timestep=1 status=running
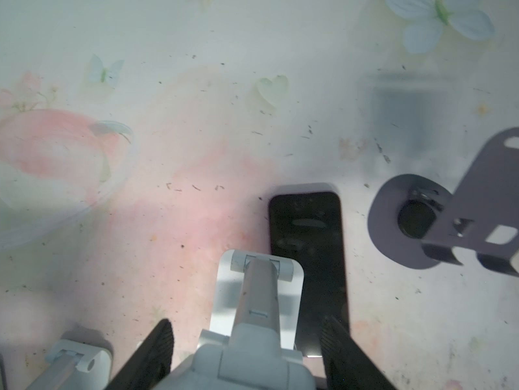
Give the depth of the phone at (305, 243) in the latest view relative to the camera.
about 21.6 centimeters
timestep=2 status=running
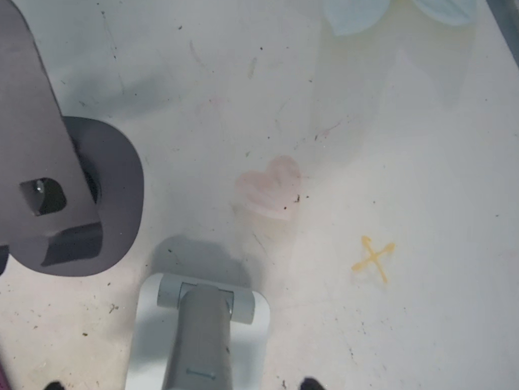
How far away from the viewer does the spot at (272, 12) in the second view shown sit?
about 20.3 centimeters
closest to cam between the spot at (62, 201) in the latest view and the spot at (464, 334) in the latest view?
the spot at (62, 201) in the latest view
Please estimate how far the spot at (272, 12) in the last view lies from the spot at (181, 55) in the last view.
about 5.7 centimeters
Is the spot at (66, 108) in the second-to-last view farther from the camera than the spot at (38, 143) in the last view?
yes
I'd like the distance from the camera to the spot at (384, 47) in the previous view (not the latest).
about 24.7 centimeters
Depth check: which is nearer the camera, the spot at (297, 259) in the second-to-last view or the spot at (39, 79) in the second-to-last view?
the spot at (297, 259) in the second-to-last view
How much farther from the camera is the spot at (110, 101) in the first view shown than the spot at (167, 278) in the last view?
7.5 centimeters
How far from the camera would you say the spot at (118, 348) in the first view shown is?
about 21.5 centimeters
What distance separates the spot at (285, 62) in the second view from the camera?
about 20.3 centimeters
